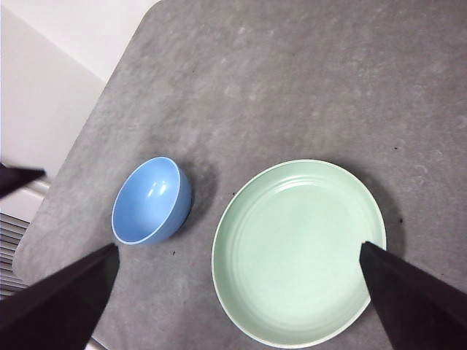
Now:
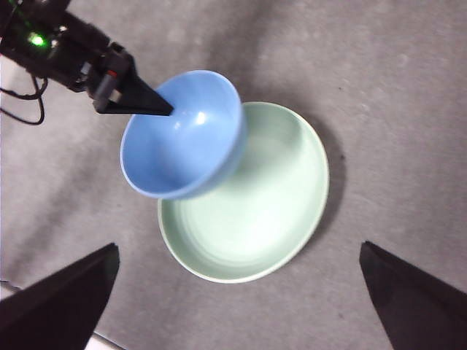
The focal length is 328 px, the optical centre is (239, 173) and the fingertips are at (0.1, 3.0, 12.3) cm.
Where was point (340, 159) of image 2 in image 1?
[398, 222]
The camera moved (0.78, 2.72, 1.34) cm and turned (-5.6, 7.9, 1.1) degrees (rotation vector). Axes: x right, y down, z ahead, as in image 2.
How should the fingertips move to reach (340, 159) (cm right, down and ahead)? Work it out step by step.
Match in image 1: (398, 222)
Lens distortion: small
Corrected for the turn = (398, 222) rotated by (5.6, -7.9, -1.1) degrees = (345, 185)
Disparity in y = 185 − 159 = 26 px
Pixels from centre = 185 − 173 = 12 px
Depth = (focal length × move down − pixels from centre × move ahead) ÷ disparity = (328 × 2.72 − 12 × 1.34) ÷ 26 = (892.16 − 16.08) ÷ 26 = 876.08 ÷ 26 = 33.7 cm
Right of the camera = (x − centre x) × depth ÷ focal length = (340 − 239) × 33.7 ÷ 328 = 10.4 cm
Down from the camera = (y − centre y) × depth ÷ focal length = (159 − 173) × 33.7 ÷ 328 = -1.4 cm
From the fingertips = (right, down, depth) − fingertips = (10.4, -1.4, 33.7) − (0.1, 3.0, 12.3) = (10.3, -4.4, 21.4) cm
Between the fingers? no
